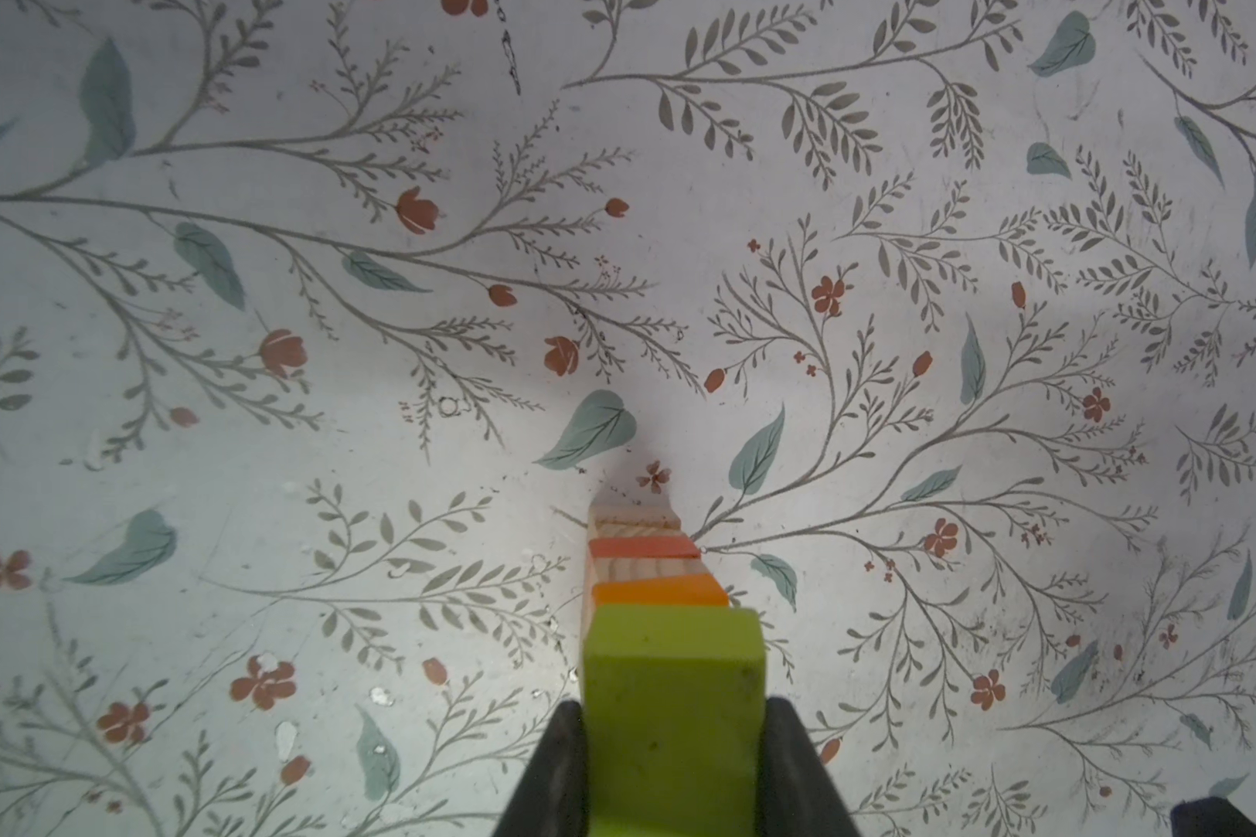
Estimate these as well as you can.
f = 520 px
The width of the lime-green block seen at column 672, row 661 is 28 millimeters.
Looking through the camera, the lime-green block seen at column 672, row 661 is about 82 millimeters away.
